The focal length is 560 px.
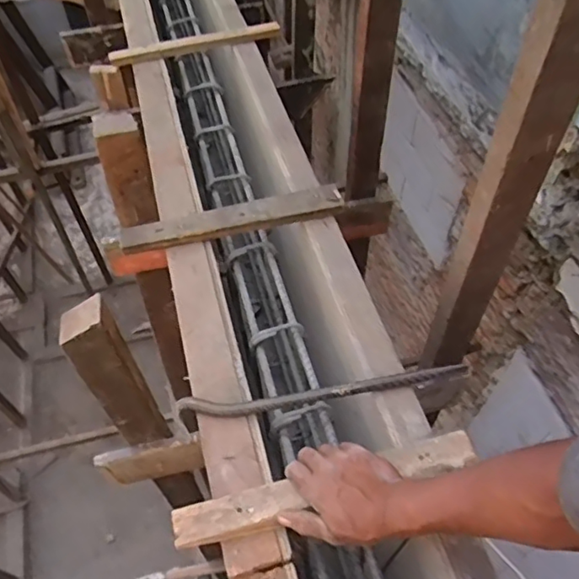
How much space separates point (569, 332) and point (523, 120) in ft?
4.318

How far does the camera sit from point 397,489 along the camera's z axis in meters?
0.583

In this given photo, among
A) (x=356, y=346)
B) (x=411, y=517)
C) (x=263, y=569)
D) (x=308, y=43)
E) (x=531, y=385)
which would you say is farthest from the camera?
(x=531, y=385)

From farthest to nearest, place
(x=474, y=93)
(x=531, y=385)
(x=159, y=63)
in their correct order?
(x=531, y=385) > (x=474, y=93) > (x=159, y=63)

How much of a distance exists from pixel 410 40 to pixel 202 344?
190.3 centimetres

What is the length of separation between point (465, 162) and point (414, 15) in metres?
0.635

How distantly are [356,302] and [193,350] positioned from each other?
0.773ft

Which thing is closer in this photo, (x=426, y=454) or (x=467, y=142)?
(x=426, y=454)

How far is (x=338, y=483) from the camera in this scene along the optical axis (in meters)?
0.598

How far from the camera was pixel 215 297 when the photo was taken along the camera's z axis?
800mm

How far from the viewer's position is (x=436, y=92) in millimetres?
2104

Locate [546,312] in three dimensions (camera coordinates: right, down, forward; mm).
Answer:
(852, 74, 1865)

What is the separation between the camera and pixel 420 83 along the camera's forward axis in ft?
7.377

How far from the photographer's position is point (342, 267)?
2.715ft

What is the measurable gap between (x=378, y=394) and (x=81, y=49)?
6.020 ft

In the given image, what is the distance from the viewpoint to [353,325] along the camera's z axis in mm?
774

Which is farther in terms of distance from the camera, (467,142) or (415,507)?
(467,142)

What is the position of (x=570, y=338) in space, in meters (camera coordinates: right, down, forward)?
(0.884, 0.152, 1.778)

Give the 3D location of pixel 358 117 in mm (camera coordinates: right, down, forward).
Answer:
(161, -403, 1287)

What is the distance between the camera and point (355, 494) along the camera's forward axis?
58.9 centimetres

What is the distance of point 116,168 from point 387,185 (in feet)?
6.135

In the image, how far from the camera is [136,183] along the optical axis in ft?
4.255
